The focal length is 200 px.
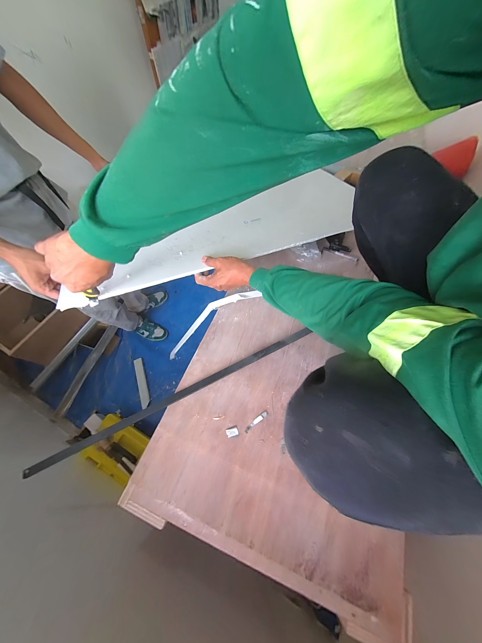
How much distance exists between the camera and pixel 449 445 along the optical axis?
0.158 meters

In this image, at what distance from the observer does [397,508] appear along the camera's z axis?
6.26 inches

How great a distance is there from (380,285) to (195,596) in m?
1.092

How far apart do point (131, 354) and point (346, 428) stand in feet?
4.553

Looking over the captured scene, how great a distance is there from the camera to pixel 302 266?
2.482ft

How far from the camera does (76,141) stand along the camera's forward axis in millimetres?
728

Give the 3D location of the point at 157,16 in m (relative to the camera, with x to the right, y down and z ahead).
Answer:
(-0.475, -1.729, 1.154)

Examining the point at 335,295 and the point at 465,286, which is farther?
the point at 335,295

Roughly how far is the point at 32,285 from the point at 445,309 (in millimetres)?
715

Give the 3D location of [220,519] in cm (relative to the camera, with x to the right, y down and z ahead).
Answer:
(-4.3, 42.9, 44.1)

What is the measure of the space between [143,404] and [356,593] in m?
1.082

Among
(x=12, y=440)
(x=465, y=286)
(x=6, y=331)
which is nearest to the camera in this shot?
(x=465, y=286)

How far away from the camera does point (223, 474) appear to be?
47.6 cm

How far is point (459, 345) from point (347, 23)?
0.233 meters

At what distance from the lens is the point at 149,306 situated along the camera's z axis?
1400 mm

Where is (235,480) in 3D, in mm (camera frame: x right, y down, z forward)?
(-14, 367, 471)

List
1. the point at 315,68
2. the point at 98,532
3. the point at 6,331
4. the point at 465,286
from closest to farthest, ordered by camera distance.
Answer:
the point at 315,68 → the point at 465,286 → the point at 98,532 → the point at 6,331

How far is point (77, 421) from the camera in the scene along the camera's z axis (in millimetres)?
1085

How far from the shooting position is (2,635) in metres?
0.436

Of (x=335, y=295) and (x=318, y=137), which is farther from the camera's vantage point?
(x=335, y=295)

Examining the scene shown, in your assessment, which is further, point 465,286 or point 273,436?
point 273,436

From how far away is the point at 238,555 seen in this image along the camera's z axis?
0.434m

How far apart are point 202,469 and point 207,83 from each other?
62.4 centimetres
